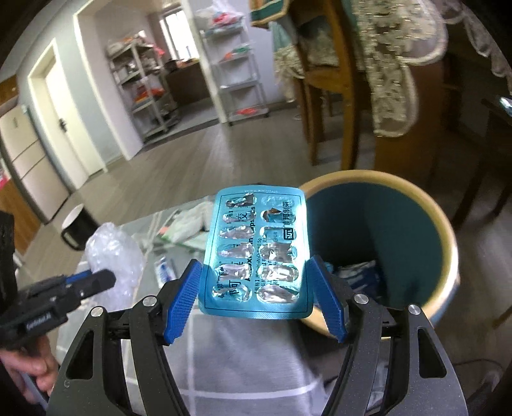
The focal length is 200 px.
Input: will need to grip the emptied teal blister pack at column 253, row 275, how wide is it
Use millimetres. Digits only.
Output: 66
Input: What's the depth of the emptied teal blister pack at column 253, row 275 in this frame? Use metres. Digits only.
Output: 0.112
